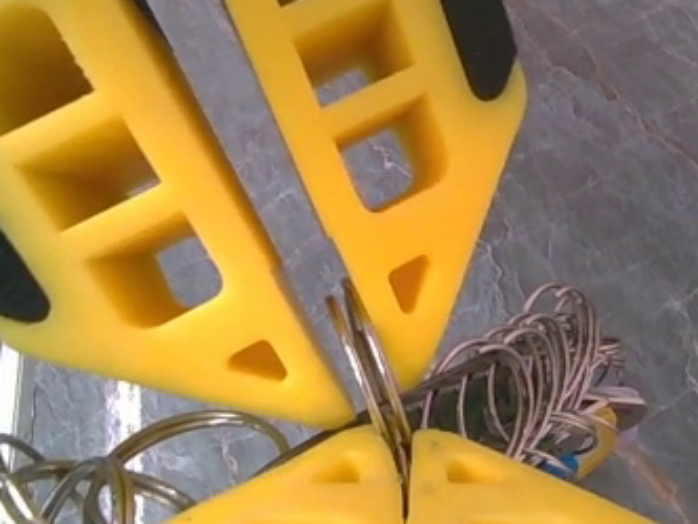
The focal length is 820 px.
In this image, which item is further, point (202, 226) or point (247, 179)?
point (247, 179)

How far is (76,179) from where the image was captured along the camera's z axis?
8.9 cm

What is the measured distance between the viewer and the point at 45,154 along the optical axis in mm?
81

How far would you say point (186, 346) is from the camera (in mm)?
91

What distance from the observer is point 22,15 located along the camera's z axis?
78mm

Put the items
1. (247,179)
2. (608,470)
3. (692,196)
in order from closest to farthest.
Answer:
(608,470) → (692,196) → (247,179)

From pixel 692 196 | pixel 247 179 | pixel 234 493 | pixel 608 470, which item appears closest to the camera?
pixel 234 493

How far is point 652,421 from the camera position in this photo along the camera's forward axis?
239mm

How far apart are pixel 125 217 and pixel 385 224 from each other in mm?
27

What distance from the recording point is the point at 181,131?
83mm

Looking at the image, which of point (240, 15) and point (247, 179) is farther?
point (247, 179)

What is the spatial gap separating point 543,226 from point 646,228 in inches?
1.34

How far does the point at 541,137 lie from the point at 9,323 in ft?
0.775

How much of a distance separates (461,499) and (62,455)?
0.210m

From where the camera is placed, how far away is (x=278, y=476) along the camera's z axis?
0.270ft

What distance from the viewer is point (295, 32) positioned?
8.1cm

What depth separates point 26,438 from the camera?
0.265 meters

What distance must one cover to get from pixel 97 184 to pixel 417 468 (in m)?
0.046

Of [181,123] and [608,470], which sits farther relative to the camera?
[608,470]

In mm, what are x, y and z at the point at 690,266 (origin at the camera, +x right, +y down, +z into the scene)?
(110, 1, 260)

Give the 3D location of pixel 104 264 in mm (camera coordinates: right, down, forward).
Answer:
(-25, 0, 87)

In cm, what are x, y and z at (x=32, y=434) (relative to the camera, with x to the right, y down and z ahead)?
(-9.6, 5.1, 26.5)

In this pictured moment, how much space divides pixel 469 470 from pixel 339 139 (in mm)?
36
